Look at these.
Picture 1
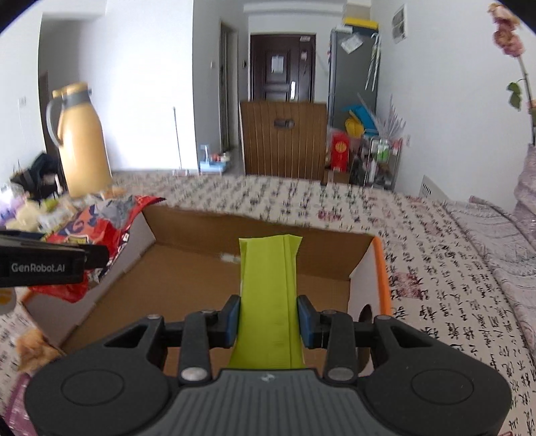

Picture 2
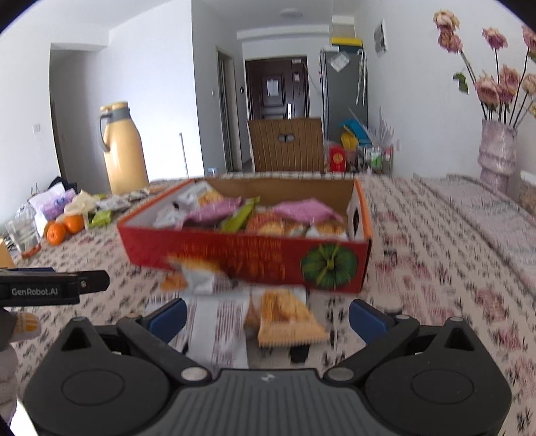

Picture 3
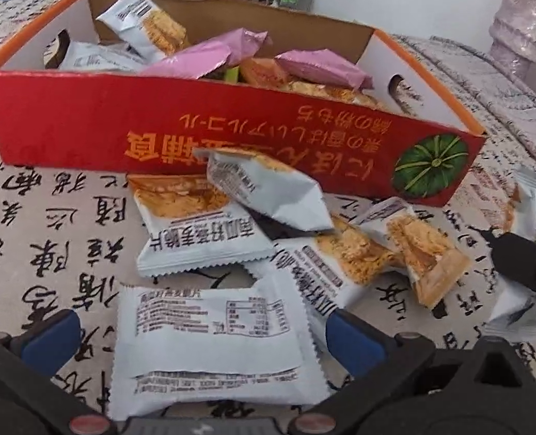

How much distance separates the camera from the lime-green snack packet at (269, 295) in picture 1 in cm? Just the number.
12.8
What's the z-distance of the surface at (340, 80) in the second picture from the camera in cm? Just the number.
243.7
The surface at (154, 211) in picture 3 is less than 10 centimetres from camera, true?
no
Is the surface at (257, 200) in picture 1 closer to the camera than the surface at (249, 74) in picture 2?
yes
